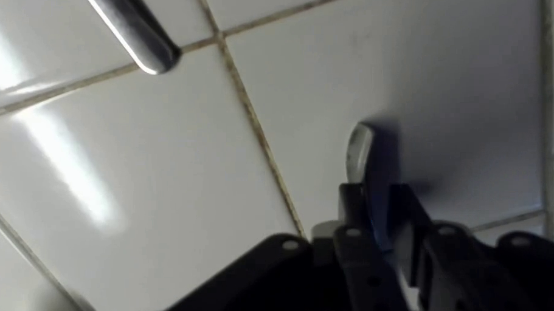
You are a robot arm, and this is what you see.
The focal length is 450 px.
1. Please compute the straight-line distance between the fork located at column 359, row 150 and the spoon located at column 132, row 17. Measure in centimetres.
Approximately 8.8 cm
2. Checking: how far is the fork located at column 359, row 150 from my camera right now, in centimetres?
Approximately 16.3 cm
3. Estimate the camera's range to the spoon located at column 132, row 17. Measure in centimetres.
Approximately 14.1 cm
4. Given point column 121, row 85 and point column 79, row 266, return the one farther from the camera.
Point column 79, row 266
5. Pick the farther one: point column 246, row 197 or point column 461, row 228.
Point column 246, row 197
